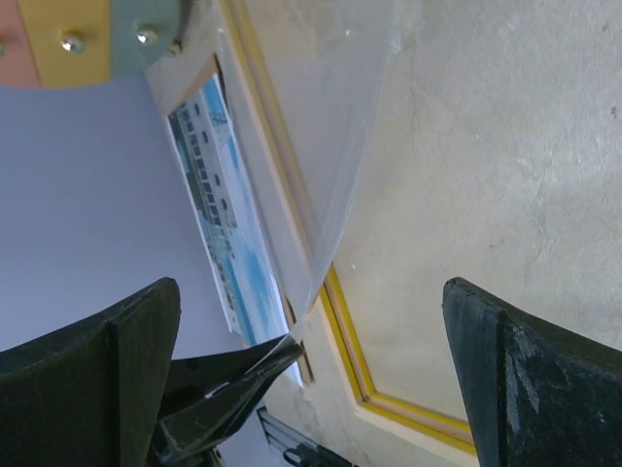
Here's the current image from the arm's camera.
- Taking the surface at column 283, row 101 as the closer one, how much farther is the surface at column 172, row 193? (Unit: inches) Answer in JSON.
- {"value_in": 17.3}
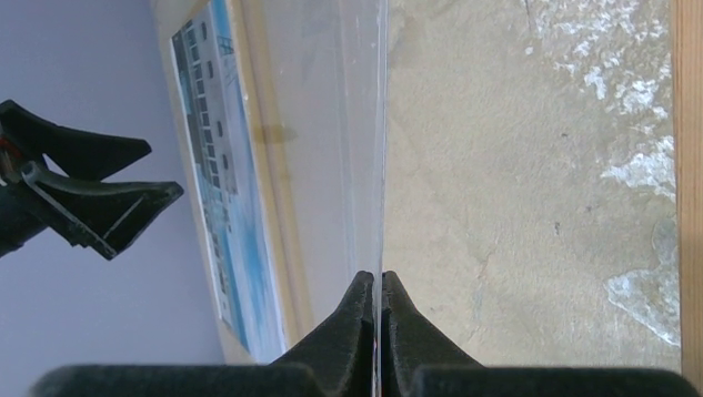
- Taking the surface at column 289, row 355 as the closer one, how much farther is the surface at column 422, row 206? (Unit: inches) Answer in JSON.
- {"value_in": 5.8}
